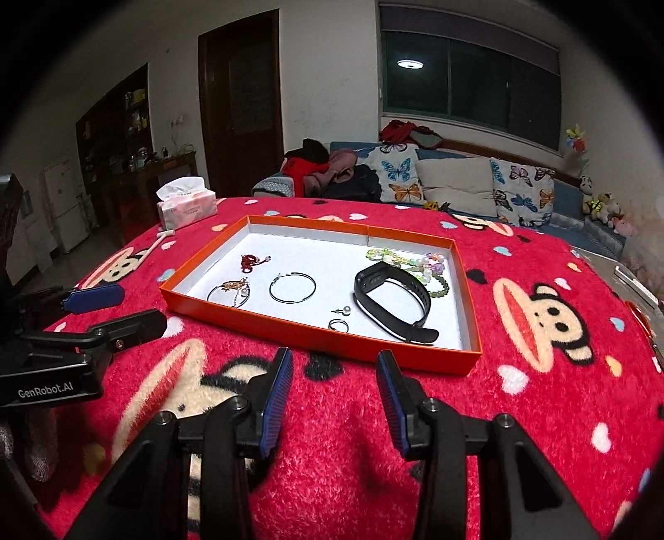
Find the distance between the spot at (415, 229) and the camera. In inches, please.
Maybe 15.5 in.
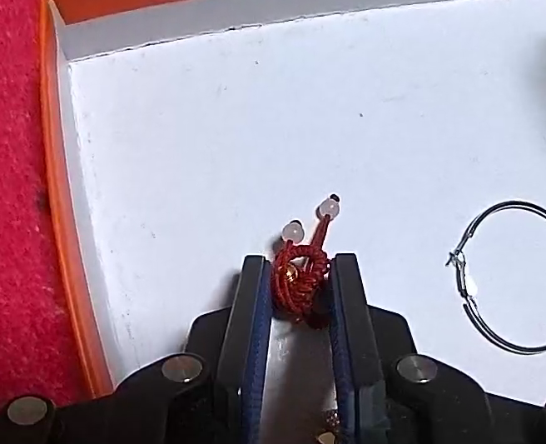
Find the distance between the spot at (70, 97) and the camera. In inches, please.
Maybe 5.7 in.
